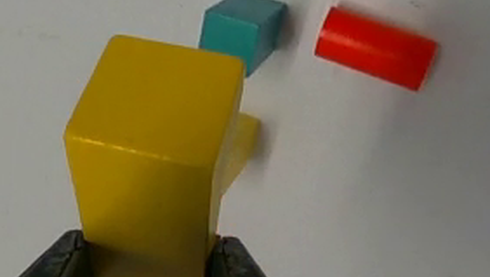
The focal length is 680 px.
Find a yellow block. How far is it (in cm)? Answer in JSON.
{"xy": [152, 159], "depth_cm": 10.8}
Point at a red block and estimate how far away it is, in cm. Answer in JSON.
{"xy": [374, 47], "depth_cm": 30.4}
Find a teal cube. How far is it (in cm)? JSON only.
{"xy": [242, 28], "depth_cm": 29.3}
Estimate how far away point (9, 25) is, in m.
0.39
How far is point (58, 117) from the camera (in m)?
0.41
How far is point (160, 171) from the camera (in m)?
0.11
